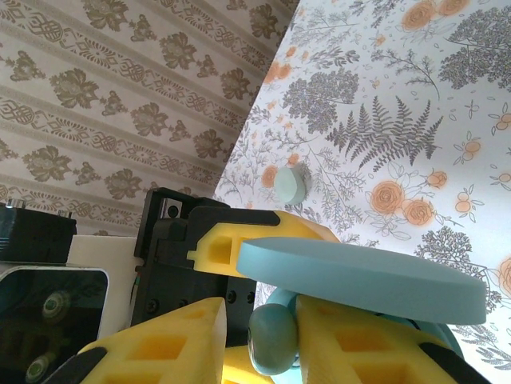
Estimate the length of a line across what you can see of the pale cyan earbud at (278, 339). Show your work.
Physical span: about 1.4 cm
Endpoints: (248, 339), (298, 339)
Span in the image = 298 - 248 = 50 px
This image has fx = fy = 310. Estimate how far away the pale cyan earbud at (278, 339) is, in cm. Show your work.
Depth = focal length * physical span / span in the image = 310 * 1.4 / 50 = 8.7 cm
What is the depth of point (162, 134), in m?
0.634
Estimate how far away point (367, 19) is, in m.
0.456
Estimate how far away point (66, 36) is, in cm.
49.6
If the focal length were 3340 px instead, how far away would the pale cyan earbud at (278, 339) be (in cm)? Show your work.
Depth = focal length * physical span / span in the image = 3340 * 1.4 / 50 = 93.5 cm
